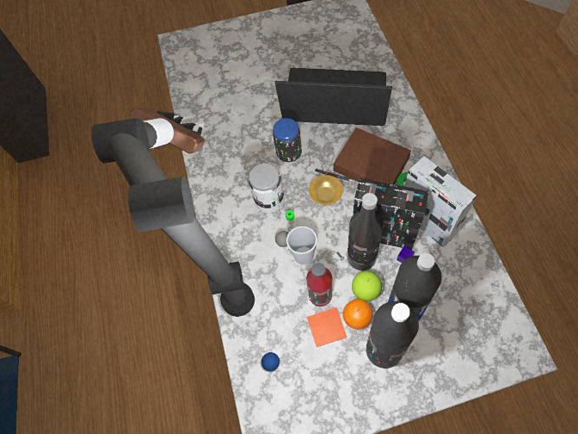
(1) What is the true 3D distance from the laptop near (335, 96) to the jar near (267, 188)?
Solution: Roughly 32.5 cm
(2) Camera distance of the box near (440, 200)?
Solution: Roughly 108.4 cm
(3) How far away does pixel (157, 175) sit from the point where this was shot?
Solution: Roughly 65.1 cm
